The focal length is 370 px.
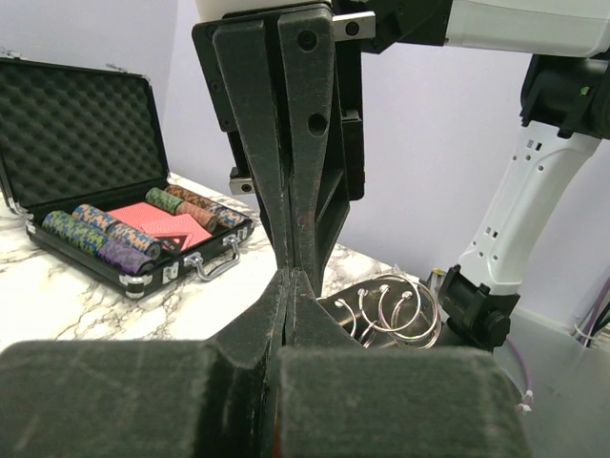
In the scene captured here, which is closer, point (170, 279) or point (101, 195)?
point (170, 279)

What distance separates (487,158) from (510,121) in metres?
0.07

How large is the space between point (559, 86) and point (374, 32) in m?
0.29

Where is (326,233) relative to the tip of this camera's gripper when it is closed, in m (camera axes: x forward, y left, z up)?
(0.042, -0.016, 0.019)

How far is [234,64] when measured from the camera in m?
0.15

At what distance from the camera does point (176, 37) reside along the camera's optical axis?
0.86 meters

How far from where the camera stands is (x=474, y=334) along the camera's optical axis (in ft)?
1.49

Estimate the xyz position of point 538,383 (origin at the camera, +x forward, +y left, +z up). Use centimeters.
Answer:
(54.9, -34.3, -22.2)

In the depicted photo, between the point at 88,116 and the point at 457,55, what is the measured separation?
0.65 m

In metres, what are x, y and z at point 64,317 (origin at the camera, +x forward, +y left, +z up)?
(0.422, 0.278, -0.096)

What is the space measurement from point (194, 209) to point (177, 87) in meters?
0.40

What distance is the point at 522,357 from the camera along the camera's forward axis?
59.3 centimetres

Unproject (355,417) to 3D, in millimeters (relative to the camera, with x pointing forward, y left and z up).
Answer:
(30, -4, -15)

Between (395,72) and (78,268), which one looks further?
(395,72)

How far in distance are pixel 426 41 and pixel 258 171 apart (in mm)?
173

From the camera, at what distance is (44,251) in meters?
0.52

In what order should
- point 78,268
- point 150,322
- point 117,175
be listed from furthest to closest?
point 117,175
point 78,268
point 150,322

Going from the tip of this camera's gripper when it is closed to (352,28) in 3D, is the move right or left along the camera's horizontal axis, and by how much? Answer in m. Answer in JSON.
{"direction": "right", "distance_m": 0.026}

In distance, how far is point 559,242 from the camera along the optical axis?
0.69 meters

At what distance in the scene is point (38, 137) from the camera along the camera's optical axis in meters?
0.54

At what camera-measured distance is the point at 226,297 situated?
537 millimetres

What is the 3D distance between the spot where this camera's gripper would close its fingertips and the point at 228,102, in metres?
0.09

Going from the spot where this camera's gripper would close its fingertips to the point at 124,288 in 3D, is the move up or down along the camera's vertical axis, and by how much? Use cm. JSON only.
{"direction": "down", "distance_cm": 5.0}

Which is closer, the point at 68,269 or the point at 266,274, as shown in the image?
the point at 68,269

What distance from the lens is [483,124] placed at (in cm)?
68.6

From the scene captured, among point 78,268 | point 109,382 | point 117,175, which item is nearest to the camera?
point 109,382

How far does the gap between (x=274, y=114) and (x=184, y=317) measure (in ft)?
1.26
